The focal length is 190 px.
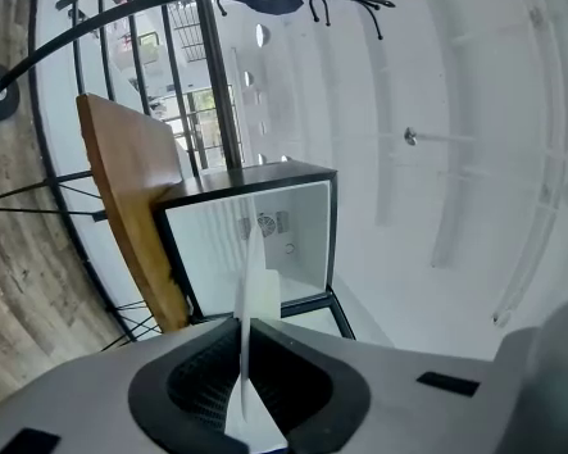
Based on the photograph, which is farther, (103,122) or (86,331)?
(86,331)

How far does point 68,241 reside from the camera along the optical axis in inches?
31.20

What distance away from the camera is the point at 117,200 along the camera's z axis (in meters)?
0.332

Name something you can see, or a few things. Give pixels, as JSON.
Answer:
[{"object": "small fridge", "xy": [260, 240]}, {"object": "plate", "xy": [249, 280]}]

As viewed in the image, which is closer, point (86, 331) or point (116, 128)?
point (116, 128)

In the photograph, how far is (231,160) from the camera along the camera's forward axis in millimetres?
1052

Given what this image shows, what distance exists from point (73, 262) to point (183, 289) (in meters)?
1.023

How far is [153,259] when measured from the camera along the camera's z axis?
0.467 meters

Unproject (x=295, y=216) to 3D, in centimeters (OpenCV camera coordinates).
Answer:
(5.0, -4.7, 84.7)

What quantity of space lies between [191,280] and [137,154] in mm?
468

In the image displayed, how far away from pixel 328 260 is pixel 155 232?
61.7 cm

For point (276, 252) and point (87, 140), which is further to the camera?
point (276, 252)

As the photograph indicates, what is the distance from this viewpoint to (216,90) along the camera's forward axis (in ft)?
2.927

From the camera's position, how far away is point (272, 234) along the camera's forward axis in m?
0.884

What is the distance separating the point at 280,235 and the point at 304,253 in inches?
5.49

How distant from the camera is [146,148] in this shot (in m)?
0.523

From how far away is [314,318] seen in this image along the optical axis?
67.7 centimetres

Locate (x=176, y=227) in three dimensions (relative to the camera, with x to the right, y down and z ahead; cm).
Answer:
(-34.8, 0.2, 56.7)
